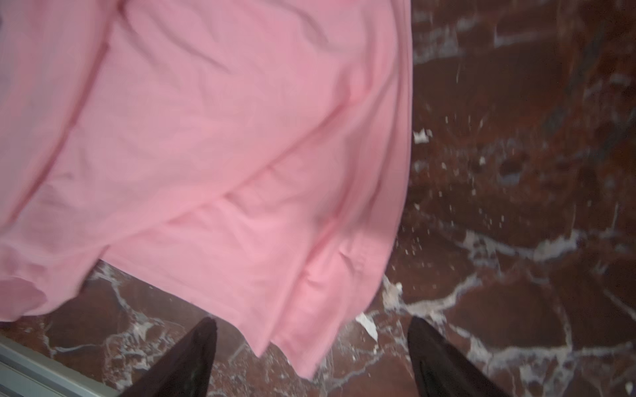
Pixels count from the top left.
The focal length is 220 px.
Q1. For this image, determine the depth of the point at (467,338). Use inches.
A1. 7.4

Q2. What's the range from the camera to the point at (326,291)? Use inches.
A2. 7.9

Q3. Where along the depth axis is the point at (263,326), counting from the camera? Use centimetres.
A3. 20.1

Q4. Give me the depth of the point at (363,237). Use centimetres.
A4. 19.5

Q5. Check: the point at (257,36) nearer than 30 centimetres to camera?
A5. yes

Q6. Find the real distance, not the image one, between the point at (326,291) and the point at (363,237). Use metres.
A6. 0.056

